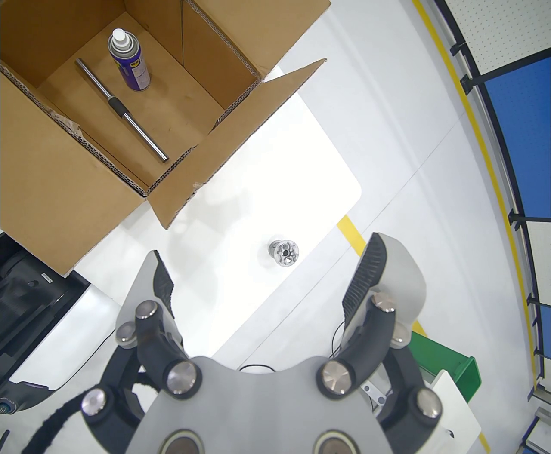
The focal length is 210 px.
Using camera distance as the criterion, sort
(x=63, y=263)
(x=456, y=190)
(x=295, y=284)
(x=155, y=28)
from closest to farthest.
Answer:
1. (x=63, y=263)
2. (x=155, y=28)
3. (x=295, y=284)
4. (x=456, y=190)

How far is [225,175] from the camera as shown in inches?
17.52

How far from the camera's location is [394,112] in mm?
1386

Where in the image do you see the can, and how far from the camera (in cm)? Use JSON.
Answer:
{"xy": [128, 59], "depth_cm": 28.9}

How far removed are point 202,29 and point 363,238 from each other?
1341 millimetres

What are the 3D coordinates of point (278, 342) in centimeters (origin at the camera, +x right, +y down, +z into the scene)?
(7.1, 64.6, 117.2)

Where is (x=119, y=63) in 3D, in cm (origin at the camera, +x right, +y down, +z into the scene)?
(-22.3, -25.5, 29.5)

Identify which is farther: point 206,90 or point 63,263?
point 206,90

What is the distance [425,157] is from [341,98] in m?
0.856

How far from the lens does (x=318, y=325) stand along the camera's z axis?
1.263 meters

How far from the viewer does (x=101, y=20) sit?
12.77 inches

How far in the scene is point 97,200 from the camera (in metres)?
0.239

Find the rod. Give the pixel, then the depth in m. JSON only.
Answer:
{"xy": [121, 110], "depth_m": 0.359}

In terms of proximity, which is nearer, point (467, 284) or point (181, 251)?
point (181, 251)

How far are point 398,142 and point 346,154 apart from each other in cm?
49.7

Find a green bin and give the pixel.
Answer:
(447,366)

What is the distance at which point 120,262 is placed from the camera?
1.316 feet

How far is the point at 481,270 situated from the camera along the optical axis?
74.63 inches

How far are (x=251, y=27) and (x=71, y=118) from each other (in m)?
0.350

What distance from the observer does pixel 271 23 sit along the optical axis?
260mm
